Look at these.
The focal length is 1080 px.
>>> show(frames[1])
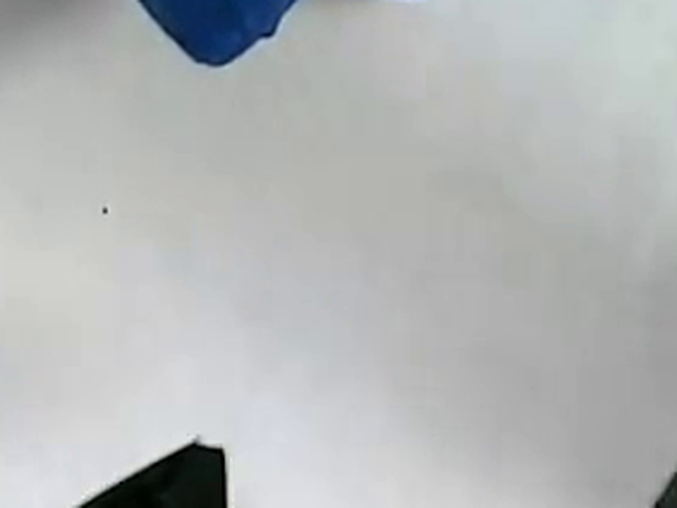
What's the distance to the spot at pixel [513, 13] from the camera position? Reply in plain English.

The estimated depth of the spot at pixel [513, 13] from the camera is 18.0cm.

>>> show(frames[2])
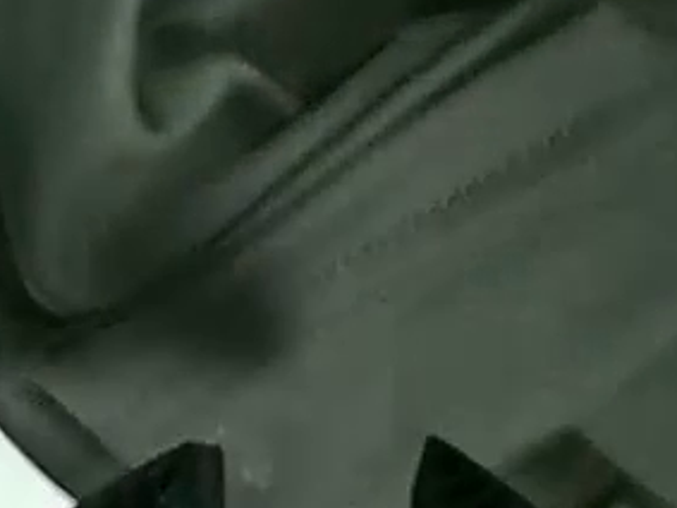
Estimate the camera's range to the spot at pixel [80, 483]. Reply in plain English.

Relative to the camera, the spot at pixel [80, 483] sits at a depth of 17.3cm.

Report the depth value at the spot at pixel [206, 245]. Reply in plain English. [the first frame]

The spot at pixel [206, 245] is at a depth of 19.0cm.

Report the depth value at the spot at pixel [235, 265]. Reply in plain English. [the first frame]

Judging by eye, the spot at pixel [235, 265] is 19.2cm from the camera.

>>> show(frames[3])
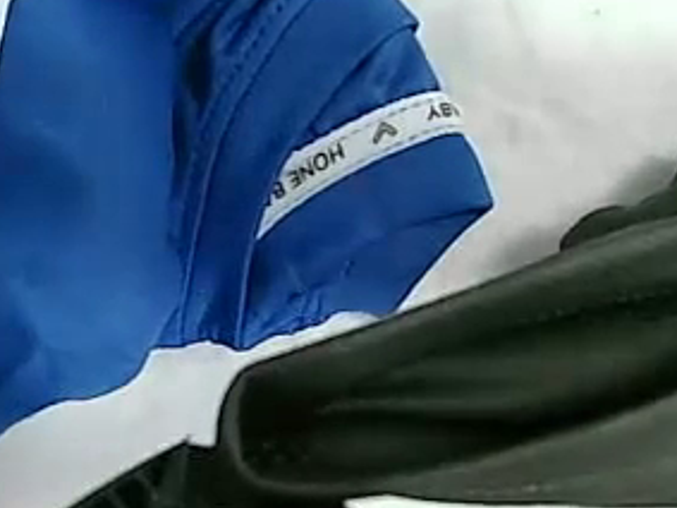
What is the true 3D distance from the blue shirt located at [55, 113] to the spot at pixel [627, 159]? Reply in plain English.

distance from the blue shirt located at [55, 113] to the spot at pixel [627, 159] is roughly 13.2cm

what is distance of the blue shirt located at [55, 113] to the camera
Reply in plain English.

Relative to the camera, the blue shirt located at [55, 113] sits at a depth of 19.7cm.

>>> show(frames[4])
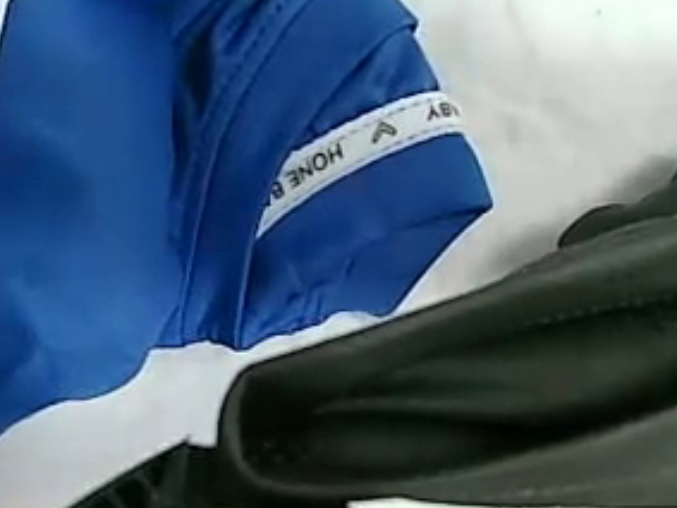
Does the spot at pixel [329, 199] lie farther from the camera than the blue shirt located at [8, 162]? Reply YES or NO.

YES.

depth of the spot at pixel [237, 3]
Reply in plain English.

The estimated depth of the spot at pixel [237, 3] from the camera is 23.1cm.

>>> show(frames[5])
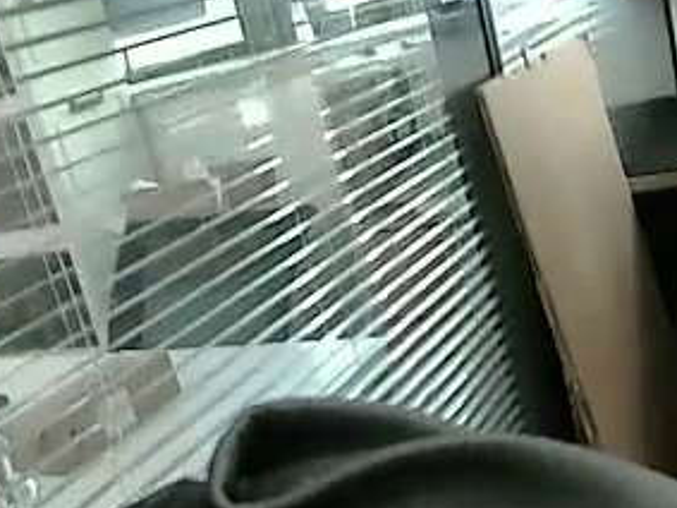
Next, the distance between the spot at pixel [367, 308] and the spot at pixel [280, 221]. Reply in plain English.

From the spot at pixel [367, 308] to the spot at pixel [280, 221] it is 20.1cm.

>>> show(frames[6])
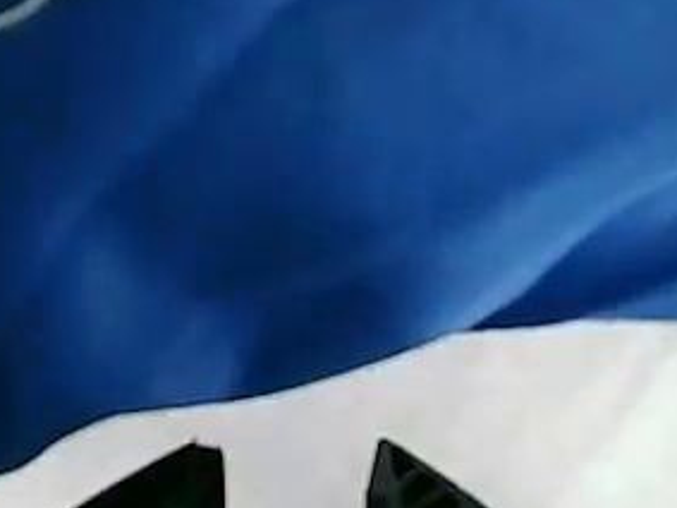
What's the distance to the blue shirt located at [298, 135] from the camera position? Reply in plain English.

Looking through the camera, the blue shirt located at [298, 135] is about 7.9cm away.

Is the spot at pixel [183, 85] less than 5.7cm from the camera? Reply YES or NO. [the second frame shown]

NO.

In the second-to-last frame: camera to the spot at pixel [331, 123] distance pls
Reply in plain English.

The camera is separated from the spot at pixel [331, 123] by 138.6cm.

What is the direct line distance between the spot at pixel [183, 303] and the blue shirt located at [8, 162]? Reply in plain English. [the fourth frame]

The blue shirt located at [8, 162] lies at a distance from the spot at pixel [183, 303] of about 5.5cm.

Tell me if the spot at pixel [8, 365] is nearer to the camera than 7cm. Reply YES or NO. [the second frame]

NO.

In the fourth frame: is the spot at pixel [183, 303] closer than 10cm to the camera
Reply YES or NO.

NO.

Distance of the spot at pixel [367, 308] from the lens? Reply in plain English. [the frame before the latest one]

From where the picture was taken, the spot at pixel [367, 308] is about 141.1cm away.

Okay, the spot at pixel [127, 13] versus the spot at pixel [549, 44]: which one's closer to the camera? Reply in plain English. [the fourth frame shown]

Looking at the spot at pixel [127, 13] and the spot at pixel [549, 44], the camera sits closer to the spot at pixel [127, 13].

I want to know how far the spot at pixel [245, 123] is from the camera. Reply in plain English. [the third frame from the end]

Along the camera's viewing axis, the spot at pixel [245, 123] is 23.6cm out.

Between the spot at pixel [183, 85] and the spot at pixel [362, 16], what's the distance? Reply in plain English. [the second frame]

Straight-line distance, the spot at pixel [183, 85] to the spot at pixel [362, 16]: 2.6cm.

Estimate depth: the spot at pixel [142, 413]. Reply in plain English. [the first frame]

Along the camera's viewing axis, the spot at pixel [142, 413] is 20.2cm out.

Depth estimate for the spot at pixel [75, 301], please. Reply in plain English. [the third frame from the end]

Seen from the camera, the spot at pixel [75, 301] lies at a depth of 19.8cm.

